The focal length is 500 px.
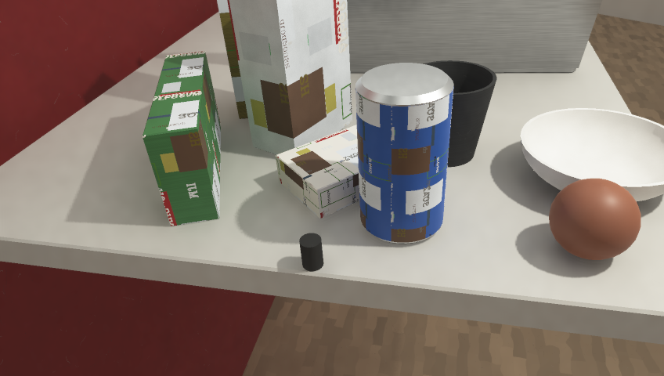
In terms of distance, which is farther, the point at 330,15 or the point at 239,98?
the point at 239,98

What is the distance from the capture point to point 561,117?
1.529ft

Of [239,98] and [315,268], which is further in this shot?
[239,98]

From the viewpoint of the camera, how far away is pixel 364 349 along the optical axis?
140.2 cm

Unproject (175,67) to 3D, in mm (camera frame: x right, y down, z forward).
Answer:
(-151, -117, 481)

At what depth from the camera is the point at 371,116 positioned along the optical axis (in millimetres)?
325

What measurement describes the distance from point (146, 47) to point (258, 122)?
1.441ft

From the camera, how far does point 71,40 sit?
0.661 m

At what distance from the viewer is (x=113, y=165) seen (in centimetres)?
50.7

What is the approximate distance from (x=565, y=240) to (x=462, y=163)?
0.144 meters

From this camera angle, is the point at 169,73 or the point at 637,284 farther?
the point at 169,73

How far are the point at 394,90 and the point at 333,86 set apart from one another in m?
0.192

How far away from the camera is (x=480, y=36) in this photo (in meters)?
0.599

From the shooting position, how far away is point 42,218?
0.438 meters

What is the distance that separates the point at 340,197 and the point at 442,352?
1.105 m

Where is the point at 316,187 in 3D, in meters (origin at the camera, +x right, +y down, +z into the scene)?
(-0.012, 0.000, 0.398)

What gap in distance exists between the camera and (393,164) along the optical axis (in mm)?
336

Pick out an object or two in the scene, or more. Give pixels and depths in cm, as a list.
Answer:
- box (185, 139): 37.5 cm
- cap (312, 251): 35.1 cm
- bowl (597, 149): 46.0 cm
- can (403, 150): 32.8 cm
